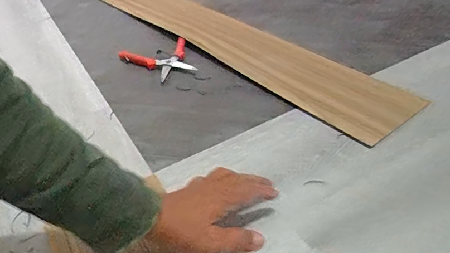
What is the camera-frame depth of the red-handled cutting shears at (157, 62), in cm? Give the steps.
Edges: (118, 56), (185, 40)
Physical span parallel to the image plane ≈ 13.5 cm
Span in the image = √((185 - 118)² + (56 - 40)²) = 69 px
Focal length ≈ 380 px
Distance from the camera = focal length × physical span / span in the image = 380 × 13.5 / 69 = 74.3 cm
